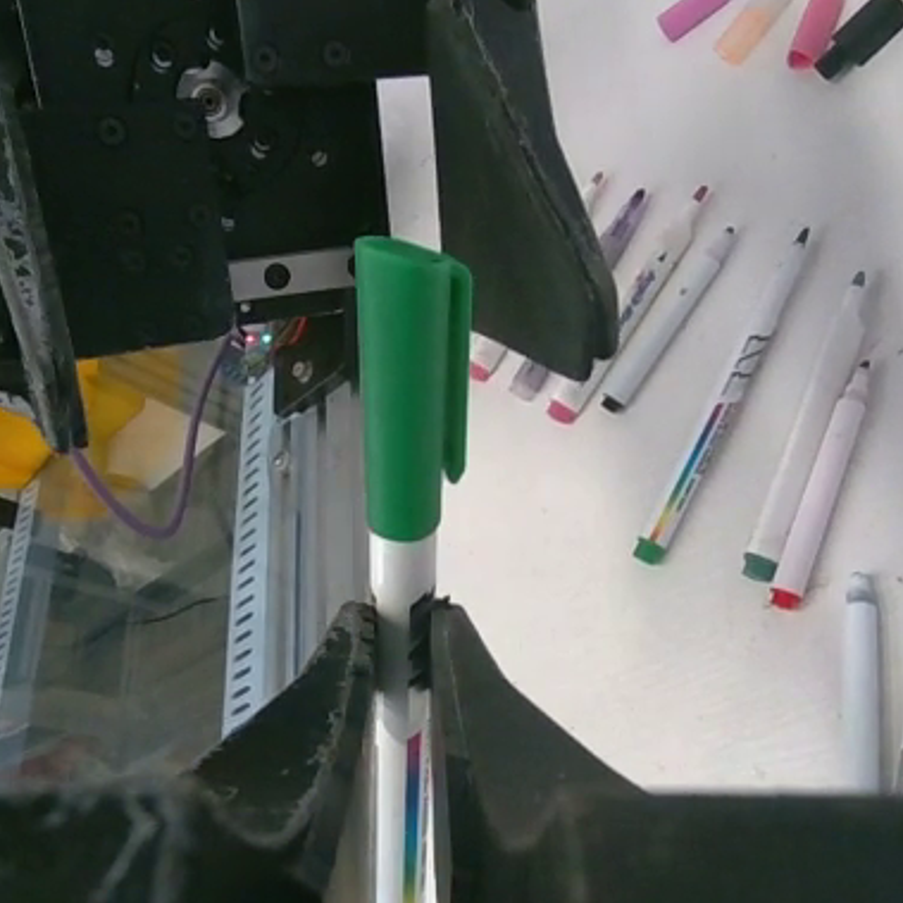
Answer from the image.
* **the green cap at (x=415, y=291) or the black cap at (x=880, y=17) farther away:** the black cap
